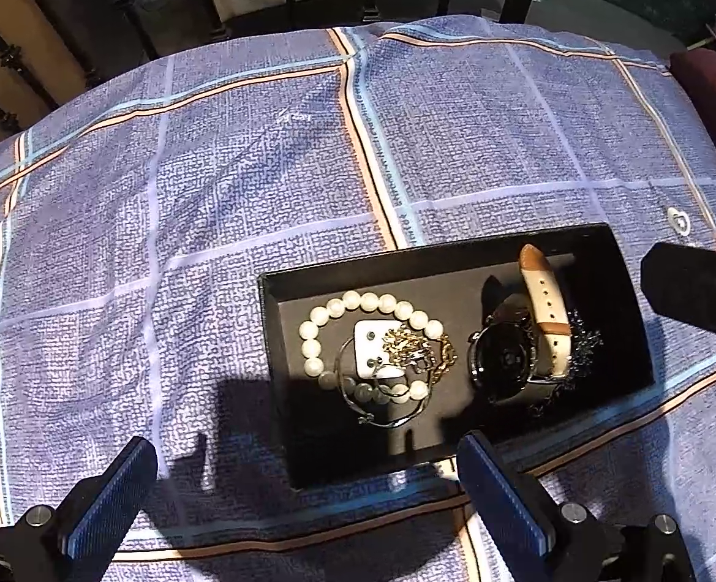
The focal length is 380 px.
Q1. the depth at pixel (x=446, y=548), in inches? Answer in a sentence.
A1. Relative to the camera, pixel (x=446, y=548) sits at a depth of 6.4 in.

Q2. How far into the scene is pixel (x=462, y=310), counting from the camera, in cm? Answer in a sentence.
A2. The depth of pixel (x=462, y=310) is 20.7 cm.

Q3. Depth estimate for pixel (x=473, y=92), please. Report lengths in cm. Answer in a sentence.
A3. Along the camera's viewing axis, pixel (x=473, y=92) is 26.0 cm out.

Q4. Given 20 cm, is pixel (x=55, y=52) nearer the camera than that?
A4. No.

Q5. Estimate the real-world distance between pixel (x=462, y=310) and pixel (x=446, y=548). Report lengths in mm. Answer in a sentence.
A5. The direct distance between pixel (x=462, y=310) and pixel (x=446, y=548) works out to 132 mm.

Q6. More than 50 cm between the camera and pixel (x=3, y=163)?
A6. No.

